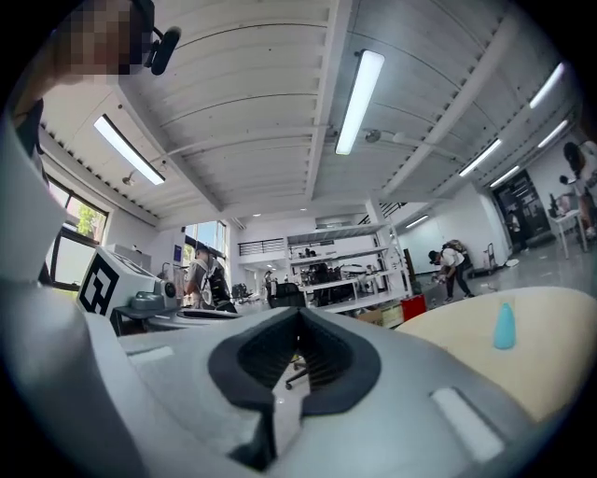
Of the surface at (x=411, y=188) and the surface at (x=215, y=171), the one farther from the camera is the surface at (x=411, y=188).
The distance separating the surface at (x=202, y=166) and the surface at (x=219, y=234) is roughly 4.33 meters.
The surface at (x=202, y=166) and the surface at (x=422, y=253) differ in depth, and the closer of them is the surface at (x=202, y=166).
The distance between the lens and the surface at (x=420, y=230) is 4.32 meters.
